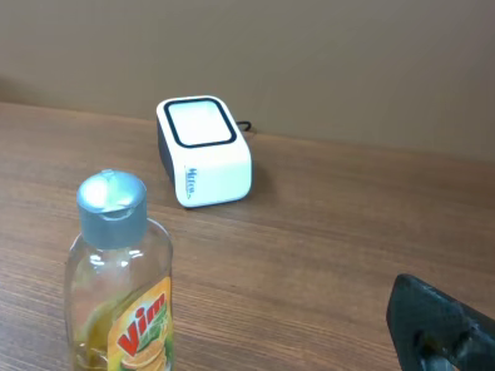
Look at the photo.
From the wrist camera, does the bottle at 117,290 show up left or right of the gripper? left
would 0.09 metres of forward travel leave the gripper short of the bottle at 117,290 no
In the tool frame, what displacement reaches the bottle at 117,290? 0.035 metres left / 0.067 metres down / 0.069 metres forward
